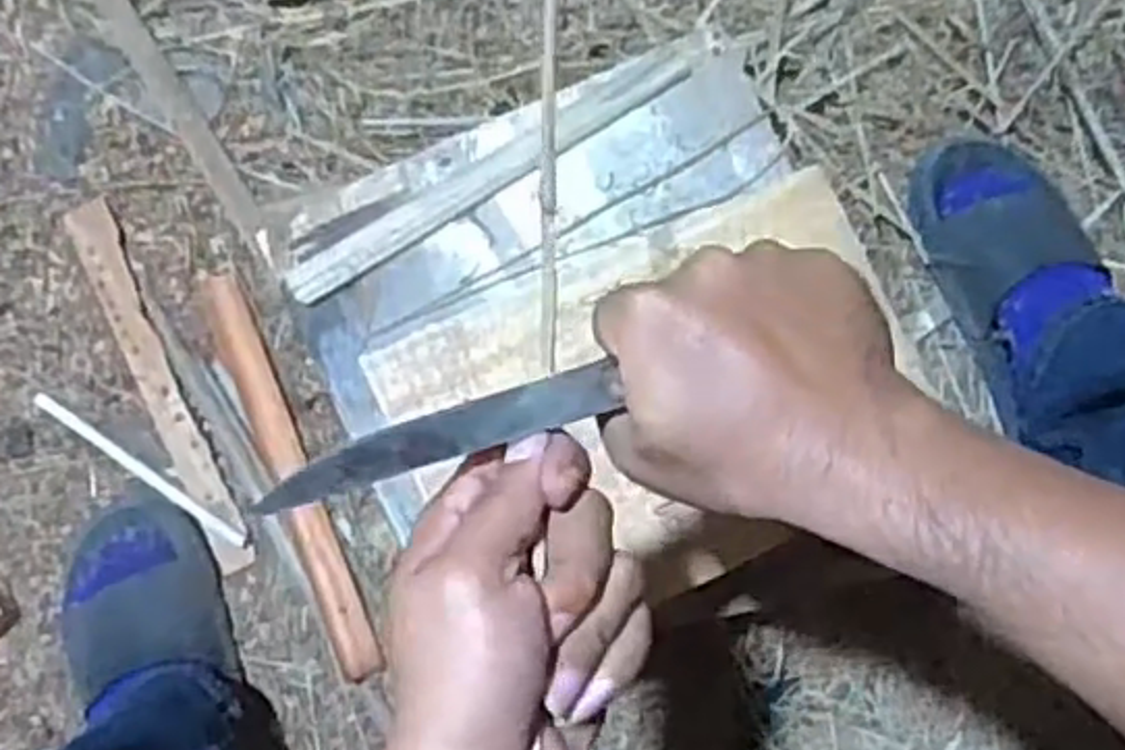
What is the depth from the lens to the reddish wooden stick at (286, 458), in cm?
91.0
